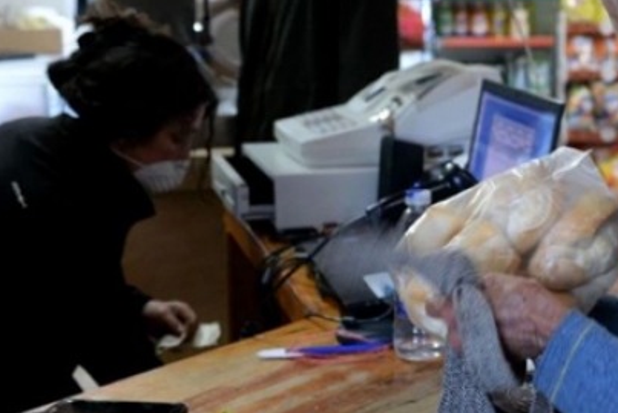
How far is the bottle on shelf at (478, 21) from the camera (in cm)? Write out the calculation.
Endpoints: (479, 1), (479, 36)
True size ≈ 18.0 cm
Size in pixels = 36 − 1 = 35 px
Focal length ≈ 1090 px
Distance = focal length × true size / size in pixels = 1090 × 18.0 / 35 = 560.6 cm
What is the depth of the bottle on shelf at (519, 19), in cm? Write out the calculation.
Endpoints: (518, 3), (520, 40)
True size ≈ 19.4 cm
Size in pixels = √((520 − 518)² + (40 − 3)²) = 37 px
Distance = focal length × true size / size in pixels = 1090 × 19.4 / 37 = 571.5 cm
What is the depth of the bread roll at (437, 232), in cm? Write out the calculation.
Endpoints: (409, 253), (453, 209)
True size ≈ 7.6 cm
Size in pixels = √((453 − 409)² + (253 − 209)²) = 62 px
Distance = focal length × true size / size in pixels = 1090 × 7.6 / 62 = 133.6 cm
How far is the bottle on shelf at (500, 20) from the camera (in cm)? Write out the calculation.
Endpoints: (499, 1), (499, 36)
True size ≈ 18.4 cm
Size in pixels = 36 − 1 = 35 px
Distance = focal length × true size / size in pixels = 1090 × 18.4 / 35 = 573.0 cm
